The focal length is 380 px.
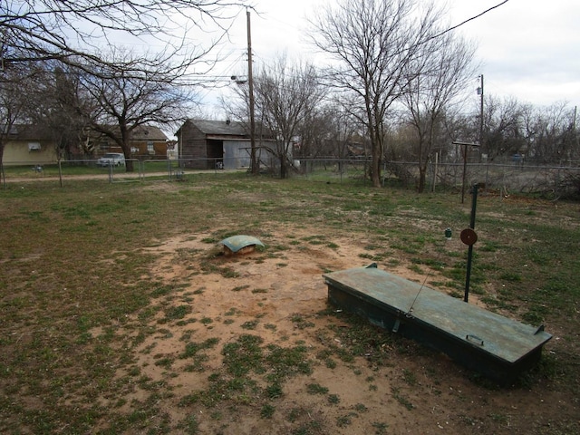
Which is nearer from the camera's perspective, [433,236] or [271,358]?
[271,358]

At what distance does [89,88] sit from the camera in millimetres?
5898

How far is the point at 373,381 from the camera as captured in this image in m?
2.91

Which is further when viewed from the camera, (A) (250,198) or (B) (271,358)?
(A) (250,198)

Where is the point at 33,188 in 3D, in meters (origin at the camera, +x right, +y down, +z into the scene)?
(-10.91, -1.21, 15.98)

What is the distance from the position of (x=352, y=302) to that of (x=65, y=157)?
40.7m

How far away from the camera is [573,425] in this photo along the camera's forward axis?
2438 millimetres

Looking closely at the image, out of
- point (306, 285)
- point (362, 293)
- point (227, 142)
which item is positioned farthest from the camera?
point (227, 142)

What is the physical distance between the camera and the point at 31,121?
1089 inches

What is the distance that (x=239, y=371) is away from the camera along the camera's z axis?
3.02 meters

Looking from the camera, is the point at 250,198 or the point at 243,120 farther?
the point at 243,120

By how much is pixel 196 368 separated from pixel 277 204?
30.8ft

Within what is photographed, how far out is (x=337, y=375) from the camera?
117 inches

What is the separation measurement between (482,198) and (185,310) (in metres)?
13.2

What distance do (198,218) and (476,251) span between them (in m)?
6.45

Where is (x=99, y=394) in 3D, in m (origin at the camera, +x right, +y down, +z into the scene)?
(-1.40, 1.30, 2.76)

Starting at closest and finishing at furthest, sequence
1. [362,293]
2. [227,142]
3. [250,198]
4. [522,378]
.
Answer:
[522,378], [362,293], [250,198], [227,142]

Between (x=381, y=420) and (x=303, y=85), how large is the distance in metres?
20.8

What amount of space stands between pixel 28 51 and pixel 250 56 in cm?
1774

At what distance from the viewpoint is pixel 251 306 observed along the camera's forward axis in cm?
429

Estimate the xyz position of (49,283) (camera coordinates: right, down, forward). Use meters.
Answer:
(-3.25, 0.89, 5.07)

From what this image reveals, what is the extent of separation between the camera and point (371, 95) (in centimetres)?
1688

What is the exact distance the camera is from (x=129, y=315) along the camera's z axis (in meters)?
4.08
